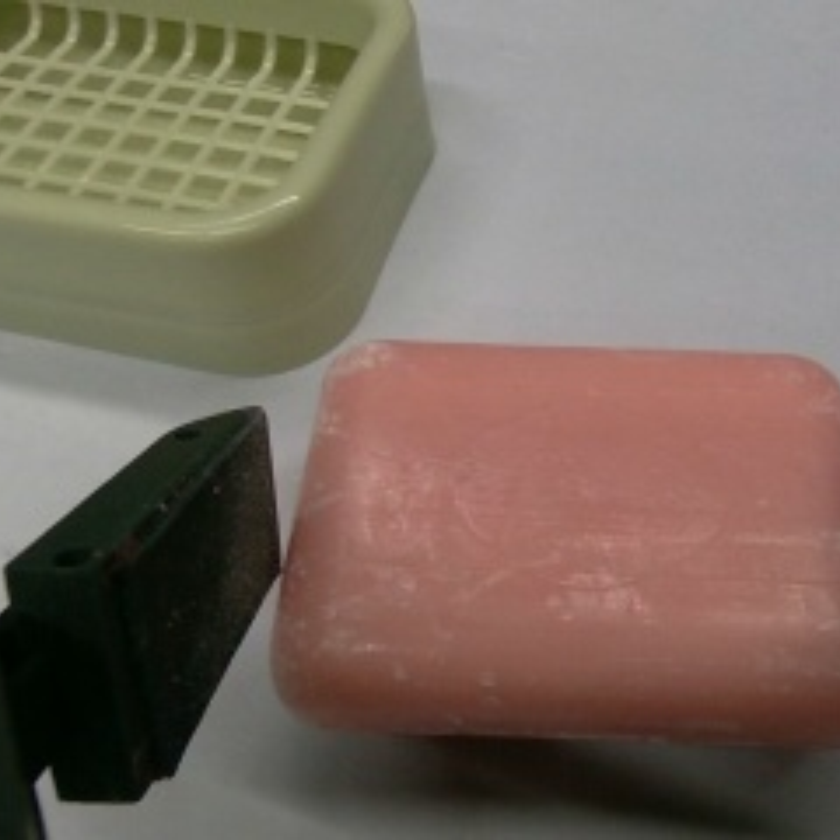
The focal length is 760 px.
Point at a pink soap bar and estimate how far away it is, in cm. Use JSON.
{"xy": [586, 561], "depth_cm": 8.0}
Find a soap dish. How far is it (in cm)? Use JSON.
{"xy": [113, 176], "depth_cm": 14.9}
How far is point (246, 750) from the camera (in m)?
0.108
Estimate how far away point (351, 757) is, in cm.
10.8
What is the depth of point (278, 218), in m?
0.122
